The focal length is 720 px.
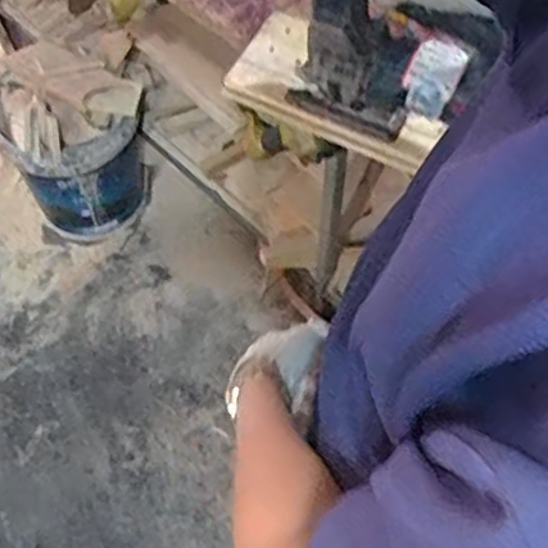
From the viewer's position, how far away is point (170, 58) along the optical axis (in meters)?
1.325

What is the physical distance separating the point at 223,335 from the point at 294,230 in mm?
284

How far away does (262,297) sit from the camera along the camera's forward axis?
1473mm

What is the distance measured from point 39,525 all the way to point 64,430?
0.184 metres

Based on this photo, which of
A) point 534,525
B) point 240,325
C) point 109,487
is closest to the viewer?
point 534,525

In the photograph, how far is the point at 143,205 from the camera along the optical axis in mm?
1586

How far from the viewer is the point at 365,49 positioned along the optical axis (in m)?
0.685

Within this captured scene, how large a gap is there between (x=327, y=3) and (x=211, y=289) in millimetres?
911

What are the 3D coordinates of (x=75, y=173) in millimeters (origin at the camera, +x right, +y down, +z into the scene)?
(-376, -186, 1342)

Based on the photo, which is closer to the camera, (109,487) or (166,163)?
(109,487)

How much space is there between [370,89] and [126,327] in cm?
90.2

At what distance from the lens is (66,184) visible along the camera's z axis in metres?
1.381

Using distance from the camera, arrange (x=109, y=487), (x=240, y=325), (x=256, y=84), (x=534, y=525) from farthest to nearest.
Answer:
(x=240, y=325) > (x=109, y=487) > (x=256, y=84) > (x=534, y=525)

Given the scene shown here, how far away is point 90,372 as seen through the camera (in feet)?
4.652

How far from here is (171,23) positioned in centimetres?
131.0

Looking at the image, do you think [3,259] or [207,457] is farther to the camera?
[3,259]

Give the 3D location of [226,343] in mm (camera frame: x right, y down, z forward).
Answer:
(-100, 143, 1452)

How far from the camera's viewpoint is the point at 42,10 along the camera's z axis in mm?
1575

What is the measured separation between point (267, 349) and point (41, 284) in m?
1.035

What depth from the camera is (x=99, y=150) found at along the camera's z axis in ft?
4.349

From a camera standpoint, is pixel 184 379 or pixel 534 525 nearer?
pixel 534 525

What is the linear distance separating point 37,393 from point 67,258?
0.306m

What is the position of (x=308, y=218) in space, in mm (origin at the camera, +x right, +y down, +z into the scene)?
(58, -95, 1300)
